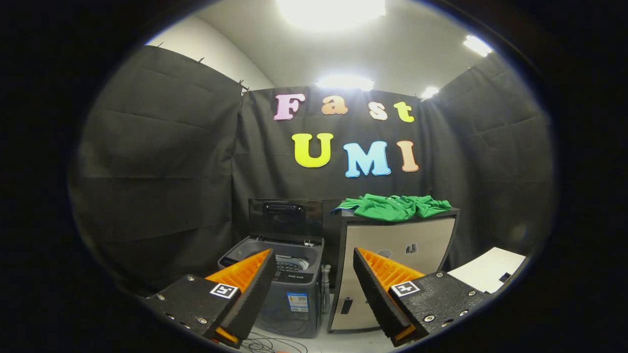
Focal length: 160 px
Prompt: Determine whether the surface at (268, 135) is positioned farther from the camera than the crumpled green garment at (395, 206).
Response: yep

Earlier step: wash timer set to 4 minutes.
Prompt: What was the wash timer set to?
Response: 4 minutes.

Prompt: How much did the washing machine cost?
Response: Can't tell from a photo.

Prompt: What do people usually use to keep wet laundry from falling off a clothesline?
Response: Clothespins.

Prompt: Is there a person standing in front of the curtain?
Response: No, nobody is in view.

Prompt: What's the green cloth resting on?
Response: On top of the cabinet.

